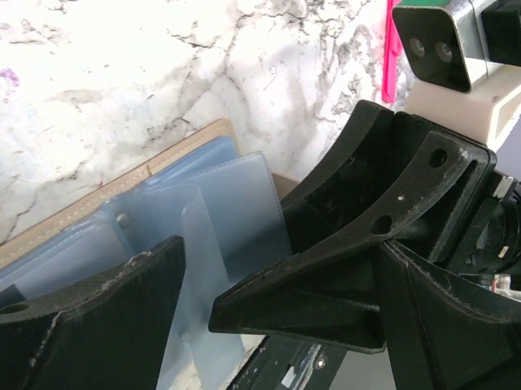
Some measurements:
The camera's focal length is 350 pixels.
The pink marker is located 34.0 centimeters from the end effector's fingertips.
